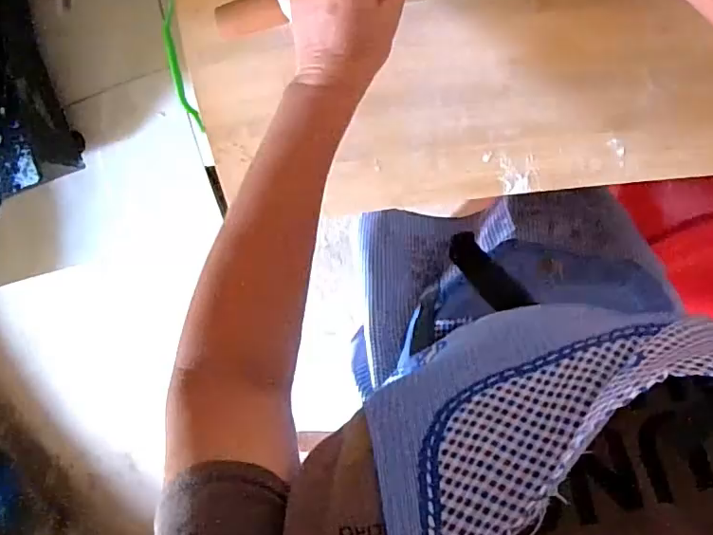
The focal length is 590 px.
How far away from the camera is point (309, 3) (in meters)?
0.372

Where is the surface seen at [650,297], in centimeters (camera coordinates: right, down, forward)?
(28.3, 3.0, 51.6)

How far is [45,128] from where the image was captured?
55.1 cm

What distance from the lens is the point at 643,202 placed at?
105.5cm

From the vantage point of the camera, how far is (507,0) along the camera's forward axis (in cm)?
42.4

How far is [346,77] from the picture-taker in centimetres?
37.2

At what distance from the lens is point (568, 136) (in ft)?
1.574

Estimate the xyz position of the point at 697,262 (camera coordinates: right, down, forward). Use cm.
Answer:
(53.0, -0.8, 80.6)

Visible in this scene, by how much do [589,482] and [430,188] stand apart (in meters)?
0.348

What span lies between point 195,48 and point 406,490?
15.93 inches

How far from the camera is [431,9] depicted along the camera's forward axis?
0.440 metres

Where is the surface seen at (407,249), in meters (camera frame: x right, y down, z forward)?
(0.064, -0.022, 0.727)

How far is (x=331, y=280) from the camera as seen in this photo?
157.8cm

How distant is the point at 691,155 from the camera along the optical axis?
0.463 meters
